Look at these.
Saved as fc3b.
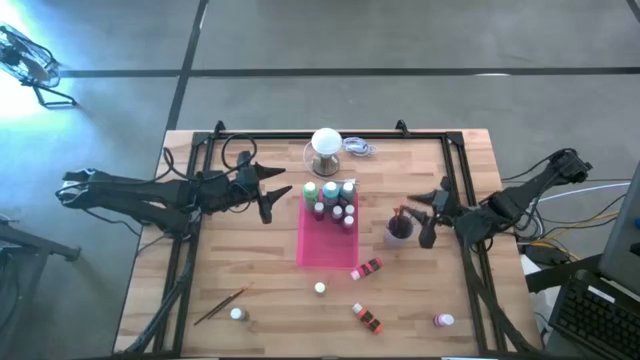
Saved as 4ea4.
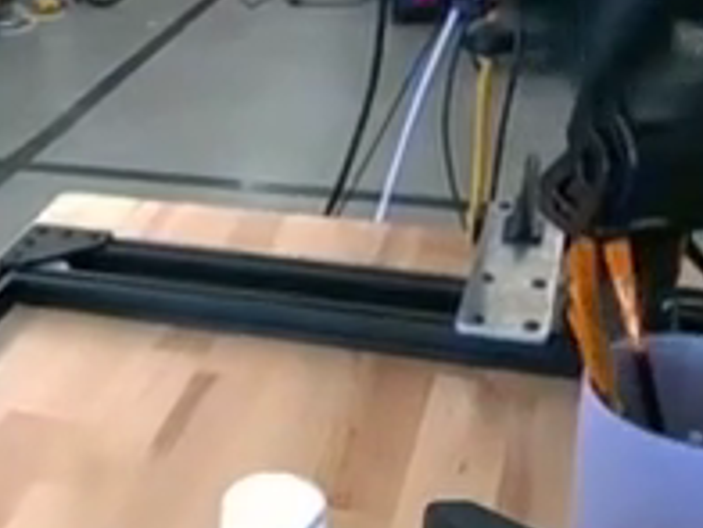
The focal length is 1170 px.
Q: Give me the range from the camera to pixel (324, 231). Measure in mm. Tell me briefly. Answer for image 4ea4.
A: The range from the camera to pixel (324, 231) is 827 mm.
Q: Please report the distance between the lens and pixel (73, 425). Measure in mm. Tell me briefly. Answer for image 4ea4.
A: In camera coordinates, pixel (73, 425) has a depth of 616 mm.
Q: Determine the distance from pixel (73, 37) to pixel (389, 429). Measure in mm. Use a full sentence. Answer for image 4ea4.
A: The actual distance between pixel (73, 37) and pixel (389, 429) is close to 4001 mm.
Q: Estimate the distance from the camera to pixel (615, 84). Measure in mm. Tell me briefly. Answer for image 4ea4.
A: Measured from the camera, pixel (615, 84) is 404 mm away.
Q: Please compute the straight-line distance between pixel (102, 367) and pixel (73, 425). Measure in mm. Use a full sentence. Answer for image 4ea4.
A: The vector from pixel (102, 367) to pixel (73, 425) has a length of 62 mm.
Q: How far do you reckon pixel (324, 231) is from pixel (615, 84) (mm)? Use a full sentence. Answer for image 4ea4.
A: A straight line from pixel (324, 231) to pixel (615, 84) would be 437 mm long.
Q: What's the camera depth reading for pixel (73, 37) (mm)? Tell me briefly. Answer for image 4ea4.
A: The scene depth at pixel (73, 37) is 4365 mm.
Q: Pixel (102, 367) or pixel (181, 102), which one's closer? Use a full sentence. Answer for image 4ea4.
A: Of pixel (181, 102) and pixel (102, 367), the lower depth value goes to pixel (102, 367).
